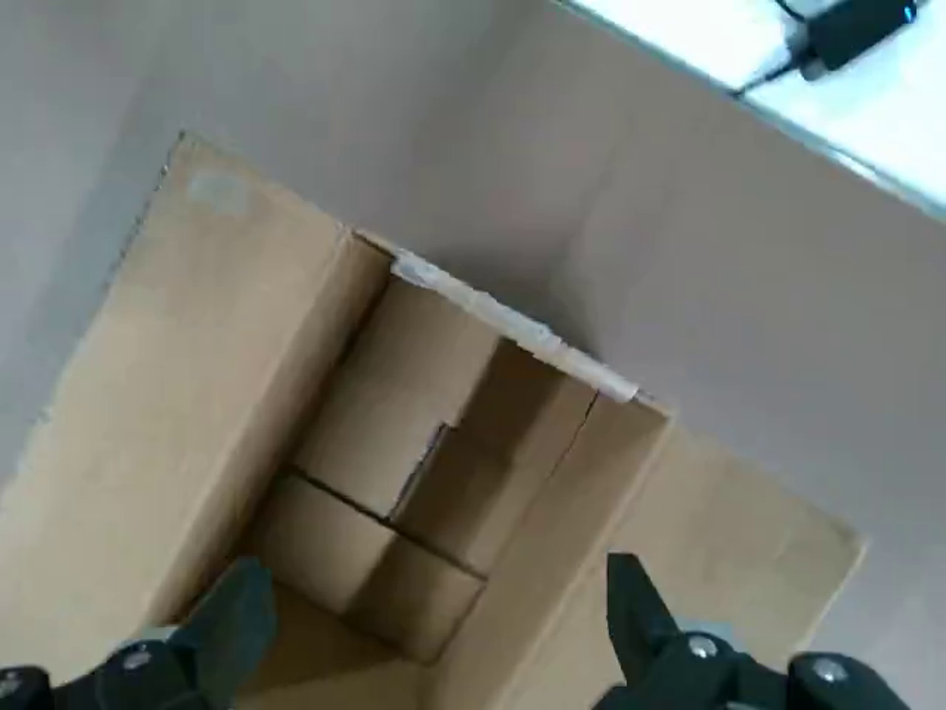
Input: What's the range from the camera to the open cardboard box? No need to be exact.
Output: 0.55 m.
